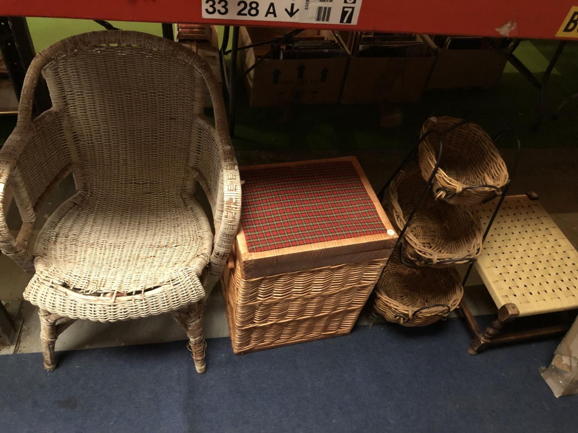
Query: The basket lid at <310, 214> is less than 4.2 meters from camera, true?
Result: Yes.
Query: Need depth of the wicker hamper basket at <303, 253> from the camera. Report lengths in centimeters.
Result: 183.3 centimeters.
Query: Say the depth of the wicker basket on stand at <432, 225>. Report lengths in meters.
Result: 2.253 meters.
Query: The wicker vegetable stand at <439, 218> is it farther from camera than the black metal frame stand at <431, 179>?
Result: Yes.
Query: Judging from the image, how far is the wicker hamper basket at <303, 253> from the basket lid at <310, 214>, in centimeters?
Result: 14.6 centimeters.
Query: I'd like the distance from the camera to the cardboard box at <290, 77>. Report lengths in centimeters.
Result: 278.0 centimeters.
